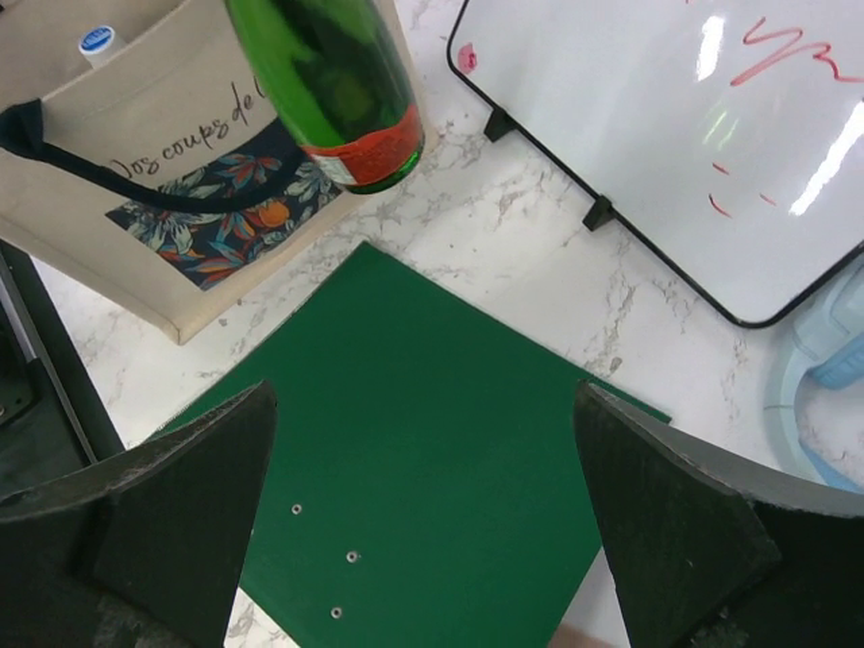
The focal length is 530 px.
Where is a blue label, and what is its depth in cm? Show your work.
Position in the image: (100, 37)
Opposite edges: (81, 47), (112, 31)
Apparent span = √((112 - 81)² + (47 - 31)²) = 35 px
True span ≈ 2.6 cm
Distance = focal length × true span / apparent span = 530 × 2.6 / 35 = 39.4 cm
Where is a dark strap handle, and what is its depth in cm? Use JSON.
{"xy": [22, 128], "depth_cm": 29.4}
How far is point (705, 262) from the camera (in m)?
0.415
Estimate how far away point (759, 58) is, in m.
0.362
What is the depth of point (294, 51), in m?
0.225
